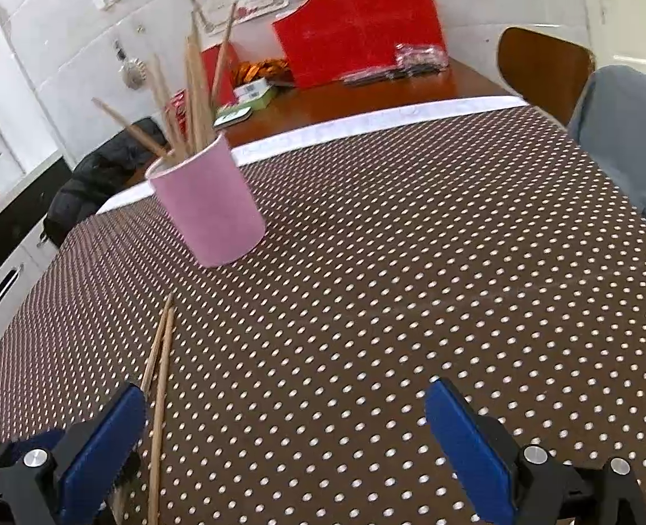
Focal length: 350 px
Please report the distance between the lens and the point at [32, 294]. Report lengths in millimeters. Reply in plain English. The camera sees the point at [32, 294] at a depth of 436 mm.
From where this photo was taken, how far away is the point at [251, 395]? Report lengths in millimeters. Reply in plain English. The range from the camera to the point at [251, 395] is 211 mm.
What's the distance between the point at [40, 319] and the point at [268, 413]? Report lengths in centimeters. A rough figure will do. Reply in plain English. The 3D distance between the point at [40, 319] and the point at [268, 413] comes to 40 cm.
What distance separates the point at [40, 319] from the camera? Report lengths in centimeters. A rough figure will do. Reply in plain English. The distance from the camera to the point at [40, 319] is 37 cm.
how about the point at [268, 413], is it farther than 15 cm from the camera yep
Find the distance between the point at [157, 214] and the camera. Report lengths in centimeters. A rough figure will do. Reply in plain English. The point at [157, 214] appears at a camera distance of 49 cm.
